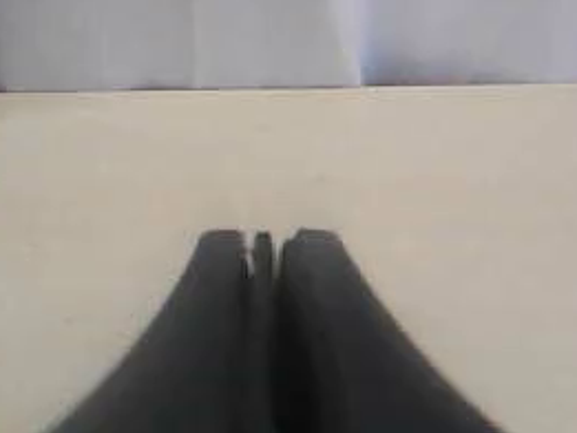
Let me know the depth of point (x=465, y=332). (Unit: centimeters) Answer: Looks like 47.4 cm.
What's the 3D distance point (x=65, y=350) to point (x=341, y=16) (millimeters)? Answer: Roughly 291 mm.
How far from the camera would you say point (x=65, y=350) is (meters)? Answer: It's roughly 0.480 m from the lens.
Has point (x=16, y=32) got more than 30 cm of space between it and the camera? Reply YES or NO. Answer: YES
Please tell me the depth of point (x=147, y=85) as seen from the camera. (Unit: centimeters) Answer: 70.0 cm from the camera.
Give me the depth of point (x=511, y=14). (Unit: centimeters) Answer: It's about 67.0 cm away.
